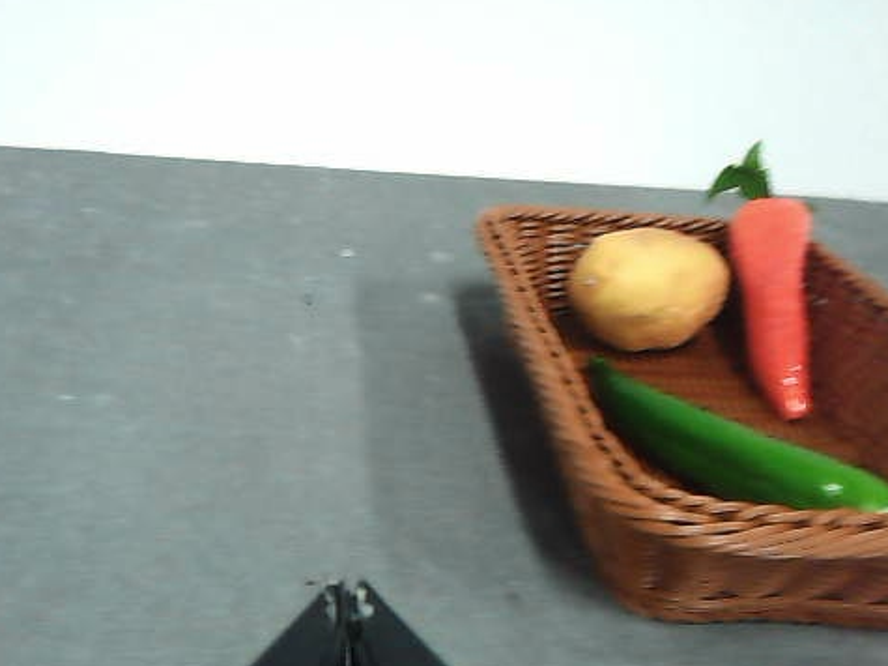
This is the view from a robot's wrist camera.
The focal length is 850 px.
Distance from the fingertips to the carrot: 0.377m.
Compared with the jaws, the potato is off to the right.
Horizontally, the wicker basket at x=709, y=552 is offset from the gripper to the right.
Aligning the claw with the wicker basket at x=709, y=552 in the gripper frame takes 0.104m right and 0.046m down.
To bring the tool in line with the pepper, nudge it right.
